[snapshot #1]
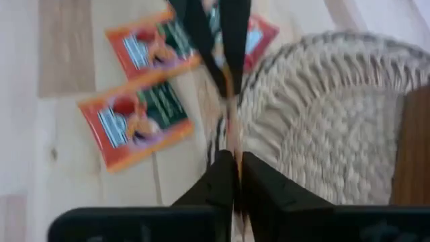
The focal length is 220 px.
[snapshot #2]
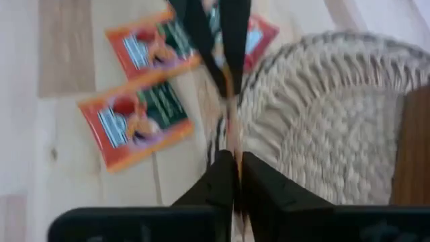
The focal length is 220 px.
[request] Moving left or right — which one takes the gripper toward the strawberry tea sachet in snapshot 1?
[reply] Left
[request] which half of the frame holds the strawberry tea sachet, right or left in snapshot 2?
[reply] Left
